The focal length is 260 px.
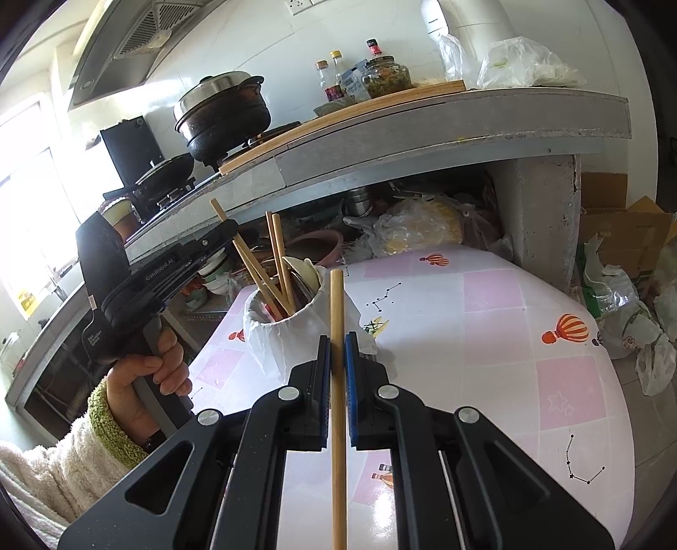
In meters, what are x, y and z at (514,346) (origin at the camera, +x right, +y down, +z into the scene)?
(0.241, 0.091, 0.282)

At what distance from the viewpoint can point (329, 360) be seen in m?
0.10

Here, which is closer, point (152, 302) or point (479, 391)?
point (152, 302)

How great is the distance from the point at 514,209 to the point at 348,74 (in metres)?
0.60

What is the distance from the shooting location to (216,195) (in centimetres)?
46.3

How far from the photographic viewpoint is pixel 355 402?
77 millimetres

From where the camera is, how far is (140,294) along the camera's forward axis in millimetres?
155

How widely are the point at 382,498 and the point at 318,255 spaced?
0.64 m

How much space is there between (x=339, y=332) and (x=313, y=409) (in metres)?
0.05

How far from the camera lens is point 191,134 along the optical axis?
1.834 feet

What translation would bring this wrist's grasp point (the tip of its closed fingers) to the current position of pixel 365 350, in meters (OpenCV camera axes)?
(0.037, 0.053, 0.189)

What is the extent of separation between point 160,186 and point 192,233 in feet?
1.42

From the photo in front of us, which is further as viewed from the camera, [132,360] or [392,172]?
[392,172]

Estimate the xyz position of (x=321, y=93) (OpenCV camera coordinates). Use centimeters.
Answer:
(-5.1, -66.0, 75.0)

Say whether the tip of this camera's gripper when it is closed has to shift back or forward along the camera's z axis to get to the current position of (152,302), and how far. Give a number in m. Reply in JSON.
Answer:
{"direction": "forward", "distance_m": 0.043}

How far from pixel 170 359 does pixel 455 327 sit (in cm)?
36.4

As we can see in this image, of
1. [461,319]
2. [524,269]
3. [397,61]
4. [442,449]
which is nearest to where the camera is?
[442,449]

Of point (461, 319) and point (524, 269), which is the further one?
point (524, 269)

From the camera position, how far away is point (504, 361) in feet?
0.90

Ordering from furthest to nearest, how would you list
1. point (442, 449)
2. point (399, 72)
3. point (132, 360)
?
point (399, 72) → point (132, 360) → point (442, 449)

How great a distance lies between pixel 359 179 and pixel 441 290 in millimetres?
235

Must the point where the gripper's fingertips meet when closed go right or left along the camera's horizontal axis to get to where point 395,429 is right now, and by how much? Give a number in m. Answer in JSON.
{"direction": "right", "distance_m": 0.017}

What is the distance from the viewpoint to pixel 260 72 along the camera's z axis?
0.73 meters

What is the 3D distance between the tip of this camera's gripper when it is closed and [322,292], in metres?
0.14

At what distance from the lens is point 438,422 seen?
6.8 centimetres

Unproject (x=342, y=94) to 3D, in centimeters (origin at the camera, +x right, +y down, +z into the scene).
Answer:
(2.4, -61.1, 70.2)

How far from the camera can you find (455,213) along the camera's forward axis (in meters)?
0.56
